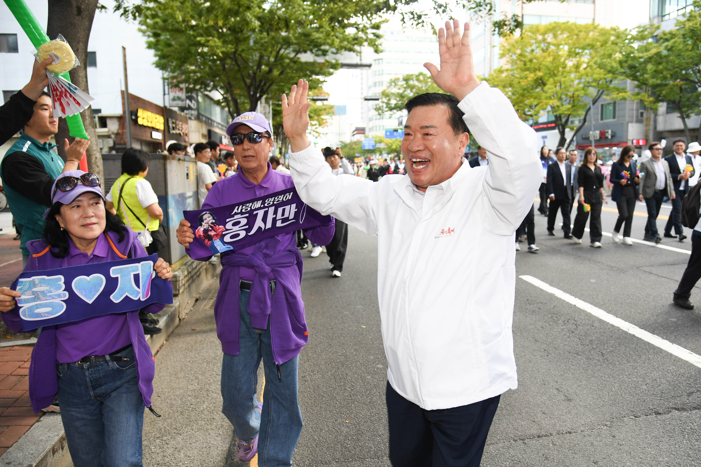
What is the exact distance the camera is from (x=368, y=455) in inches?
120

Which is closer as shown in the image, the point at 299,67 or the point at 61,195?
the point at 61,195

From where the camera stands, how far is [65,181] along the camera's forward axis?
2344mm

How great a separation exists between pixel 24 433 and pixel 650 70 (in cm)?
3156

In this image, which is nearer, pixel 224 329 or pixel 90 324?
pixel 90 324

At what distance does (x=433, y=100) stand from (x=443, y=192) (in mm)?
368

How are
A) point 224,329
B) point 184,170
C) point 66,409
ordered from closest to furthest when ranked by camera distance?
point 66,409, point 224,329, point 184,170

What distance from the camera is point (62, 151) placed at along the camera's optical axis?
5020 millimetres

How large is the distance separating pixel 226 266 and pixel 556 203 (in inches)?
387

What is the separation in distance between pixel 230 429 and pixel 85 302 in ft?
5.32

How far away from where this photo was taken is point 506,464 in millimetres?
2891

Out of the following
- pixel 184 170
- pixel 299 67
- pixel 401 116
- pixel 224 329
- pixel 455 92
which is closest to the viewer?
pixel 455 92

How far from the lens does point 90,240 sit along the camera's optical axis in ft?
8.06

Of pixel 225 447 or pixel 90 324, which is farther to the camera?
pixel 225 447

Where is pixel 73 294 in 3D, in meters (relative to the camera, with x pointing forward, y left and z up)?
(2.30, 1.31, -0.29)

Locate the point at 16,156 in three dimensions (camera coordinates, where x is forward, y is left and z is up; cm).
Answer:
(313, 216, 50)

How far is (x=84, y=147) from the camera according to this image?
131 inches

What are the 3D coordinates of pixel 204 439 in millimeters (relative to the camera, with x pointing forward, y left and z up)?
(3309, 996, -1407)

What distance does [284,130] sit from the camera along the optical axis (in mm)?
2135

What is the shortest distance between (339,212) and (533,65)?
31914mm

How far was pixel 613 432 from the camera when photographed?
10.5ft

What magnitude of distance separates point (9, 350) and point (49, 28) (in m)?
3.09

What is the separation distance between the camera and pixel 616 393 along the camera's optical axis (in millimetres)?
3744
